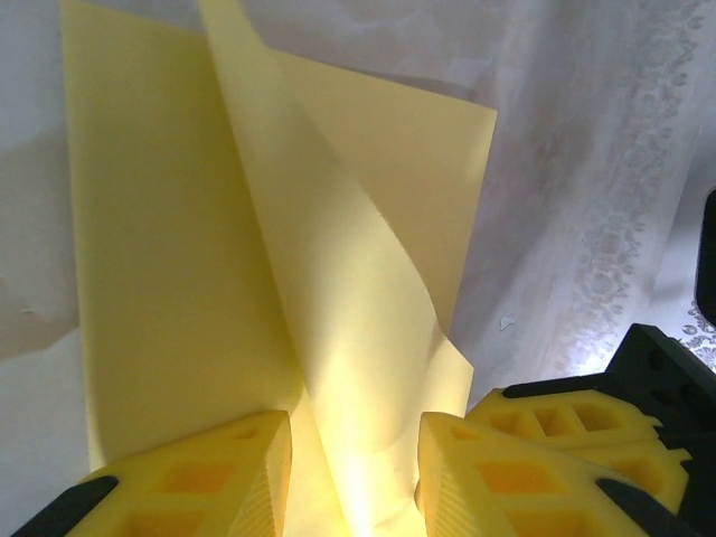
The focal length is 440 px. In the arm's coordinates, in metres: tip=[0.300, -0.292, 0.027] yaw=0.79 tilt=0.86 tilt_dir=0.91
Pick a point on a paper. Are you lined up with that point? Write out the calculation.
Paper: pixel (190, 347)
Spot straight below the gripper: (333, 420)
Gap right in the picture ~ -0.027 m
Gap up in the picture ~ 0.027 m
Picture right, in the arm's axes = (cos(yaw), sin(yaw)) = (cos(0.79), sin(0.79)) = (0.704, 0.710)
Picture up, in the arm's axes = (-sin(yaw), cos(yaw)) = (-0.710, 0.704)
Move = gap right * picture right + gap up * picture up = -0.027 * (0.704, 0.710) + 0.027 * (-0.710, 0.704) = (-0.038, 0.000) m
Goal = tip + move = (0.300, -0.292) + (-0.038, 0.000) = (0.262, -0.292) m
Length of the move = sqrt((-0.038)**2 + 0.000**2) = 0.038 m
Lined up (within 0.02 m)? 0.038 >= 0.02, so no
